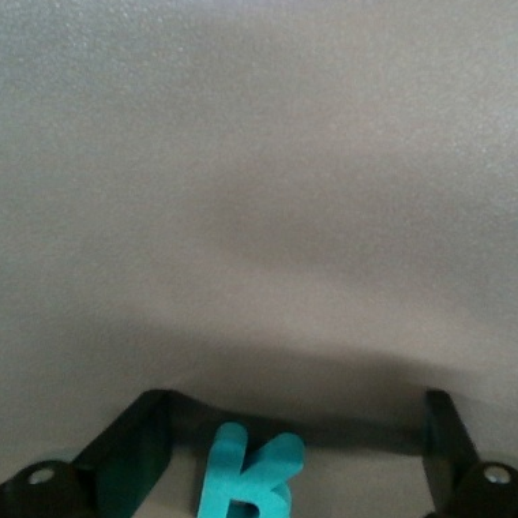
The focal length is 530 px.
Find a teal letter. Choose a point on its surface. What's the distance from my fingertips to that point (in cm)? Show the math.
Where the fingertips would meet: at (295, 426), depth ≈ 16.4 cm
Teal letter: at (244, 513), depth ≈ 14.8 cm
Forward = object depth − fingertip depth = 14.8 − 16.4 = -1.6 cm
Right of the fingertips ≈ -1.3 cm
Down from the fingertips ≈ 1.8 cm
Straight-line distance = √(forward² + right² + down²) = √((-1.6)² + (-1.3)² + 1.8²) = 2.7 cm
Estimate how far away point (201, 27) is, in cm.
12.4
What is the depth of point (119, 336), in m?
0.141
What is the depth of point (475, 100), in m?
0.129
